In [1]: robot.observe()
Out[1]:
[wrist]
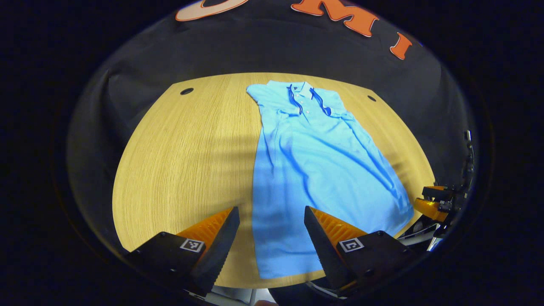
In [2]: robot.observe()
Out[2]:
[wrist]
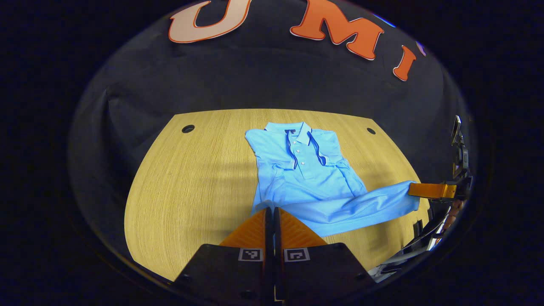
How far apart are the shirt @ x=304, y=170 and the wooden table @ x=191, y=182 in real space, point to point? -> Roughly 294 mm in a straight line.
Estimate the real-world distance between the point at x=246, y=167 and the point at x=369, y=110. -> approx 692 mm
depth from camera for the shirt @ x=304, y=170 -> It's 345 mm away.
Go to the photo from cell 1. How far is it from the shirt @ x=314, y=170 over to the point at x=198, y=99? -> They're about 415 mm apart.
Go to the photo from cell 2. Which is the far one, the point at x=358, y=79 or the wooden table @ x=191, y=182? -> That's the point at x=358, y=79.
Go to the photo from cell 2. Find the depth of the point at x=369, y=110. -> Close to 546 mm.
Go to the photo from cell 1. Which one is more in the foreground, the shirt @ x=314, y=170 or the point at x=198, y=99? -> The shirt @ x=314, y=170 is closer.
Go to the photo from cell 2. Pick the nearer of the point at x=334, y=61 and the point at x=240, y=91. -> It looks like the point at x=334, y=61 is nearer.
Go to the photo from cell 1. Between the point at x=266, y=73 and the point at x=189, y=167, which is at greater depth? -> The point at x=266, y=73 is deeper.
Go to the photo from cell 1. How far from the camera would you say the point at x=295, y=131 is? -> Estimated at 293 mm.
